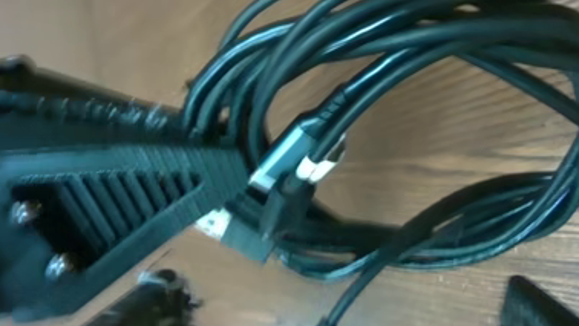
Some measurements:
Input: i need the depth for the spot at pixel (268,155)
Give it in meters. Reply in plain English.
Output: Somewhere near 0.152 meters.
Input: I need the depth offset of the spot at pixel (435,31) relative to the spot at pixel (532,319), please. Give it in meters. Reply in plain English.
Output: Close to 0.044 meters.
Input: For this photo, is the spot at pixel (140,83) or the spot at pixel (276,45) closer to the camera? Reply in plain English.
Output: Closer: the spot at pixel (276,45)
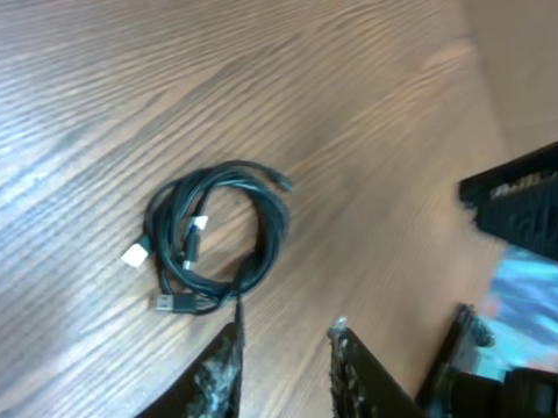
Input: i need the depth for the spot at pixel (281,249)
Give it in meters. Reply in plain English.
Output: Somewhere near 0.382 meters.
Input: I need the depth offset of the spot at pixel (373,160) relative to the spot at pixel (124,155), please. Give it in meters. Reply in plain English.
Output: Close to 0.205 meters.
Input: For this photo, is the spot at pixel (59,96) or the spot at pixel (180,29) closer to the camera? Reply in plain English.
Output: Closer: the spot at pixel (59,96)
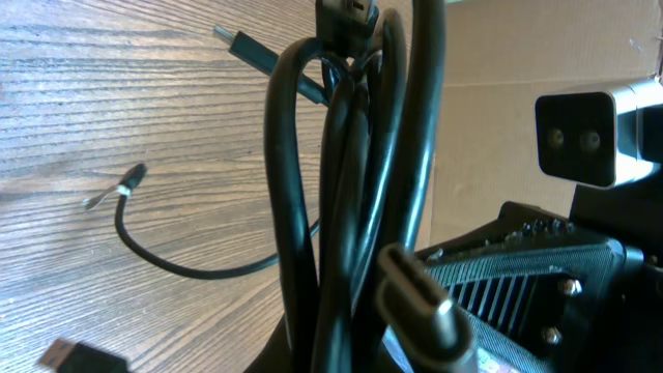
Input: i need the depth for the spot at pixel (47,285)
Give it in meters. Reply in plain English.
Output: Somewhere near 0.244 meters.
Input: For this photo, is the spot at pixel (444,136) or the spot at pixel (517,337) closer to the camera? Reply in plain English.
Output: Closer: the spot at pixel (517,337)
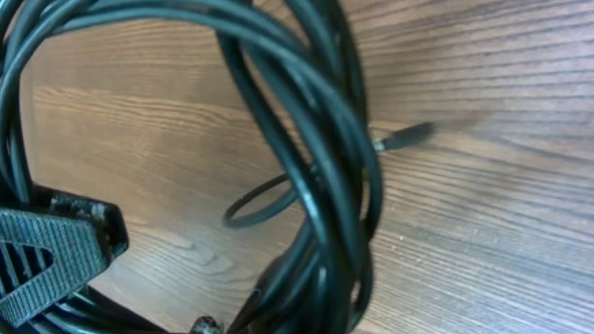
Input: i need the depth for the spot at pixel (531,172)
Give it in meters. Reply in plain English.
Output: Somewhere near 0.288 meters.
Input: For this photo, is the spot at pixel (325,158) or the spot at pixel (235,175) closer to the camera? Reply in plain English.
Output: Closer: the spot at pixel (325,158)
